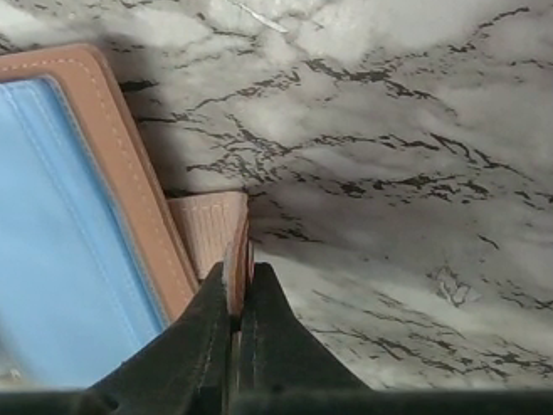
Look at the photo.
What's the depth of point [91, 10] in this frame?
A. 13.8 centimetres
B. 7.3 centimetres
A
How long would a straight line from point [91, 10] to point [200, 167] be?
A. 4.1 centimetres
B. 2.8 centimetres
A
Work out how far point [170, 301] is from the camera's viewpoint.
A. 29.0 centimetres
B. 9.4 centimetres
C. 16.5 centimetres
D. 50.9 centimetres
C
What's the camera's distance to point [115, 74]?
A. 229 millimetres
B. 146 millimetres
B
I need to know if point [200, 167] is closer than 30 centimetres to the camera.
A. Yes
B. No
A
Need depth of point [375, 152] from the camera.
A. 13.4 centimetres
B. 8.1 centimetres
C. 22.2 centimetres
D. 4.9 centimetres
A
